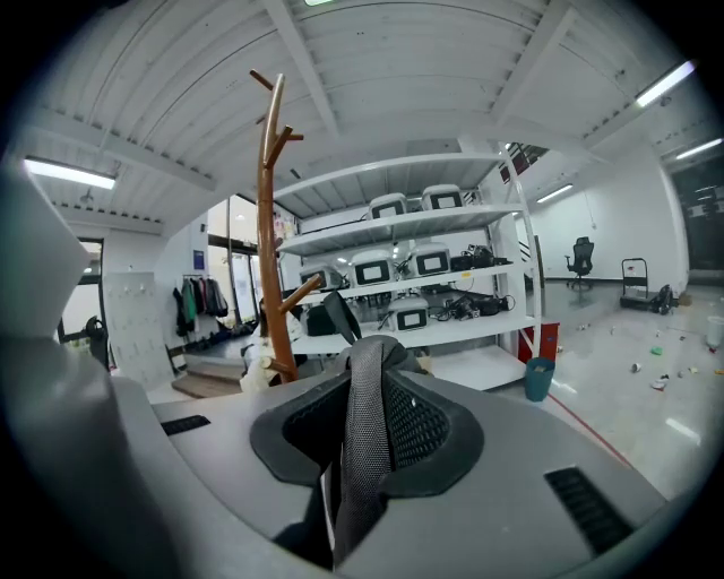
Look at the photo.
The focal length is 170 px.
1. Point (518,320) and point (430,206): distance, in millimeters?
Roughly 1058 mm.
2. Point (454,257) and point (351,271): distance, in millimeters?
Roughly 816 mm.
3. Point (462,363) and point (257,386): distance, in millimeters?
Roughly 1706 mm.
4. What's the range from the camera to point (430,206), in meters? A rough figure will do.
The depth is 1.10 m.
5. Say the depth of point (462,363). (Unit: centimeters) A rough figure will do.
Somewhere near 138 cm.
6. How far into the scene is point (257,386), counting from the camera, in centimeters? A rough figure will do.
Approximately 101 cm.
